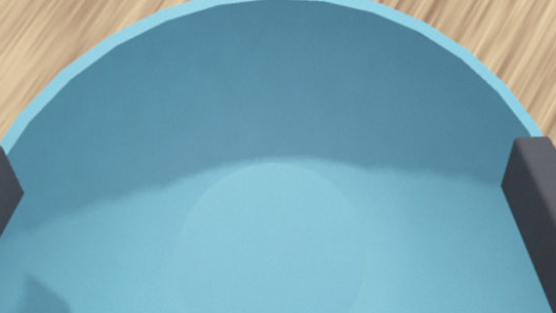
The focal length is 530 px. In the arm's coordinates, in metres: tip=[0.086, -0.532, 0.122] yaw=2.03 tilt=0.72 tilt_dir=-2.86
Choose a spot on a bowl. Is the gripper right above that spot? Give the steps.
Bowl: at (266, 178)
Going straight down, the gripper lands at: (245, 151)
Offset right in the image ~ 0.008 m
Offset up in the image ~ -0.009 m
Image right, in the arm's axes = (cos(yaw), sin(yaw)) = (cos(2.03), sin(2.03)) = (-0.443, 0.896)
Image up, in the arm's axes = (-sin(yaw), cos(yaw)) = (-0.896, -0.443)
Move = offset right * image right + offset up * image up = 0.008 * (-0.443, 0.896) + (-0.009) * (-0.896, -0.443) = (0.005, 0.011) m
New position = tip + move = (0.086, -0.532) + (0.005, 0.011) = (0.091, -0.521) m
Length of the move = sqrt(0.005**2 + 0.011**2) = 0.012 m
Lined up (within 0.02 m)? 0.012 < 0.02, so yes
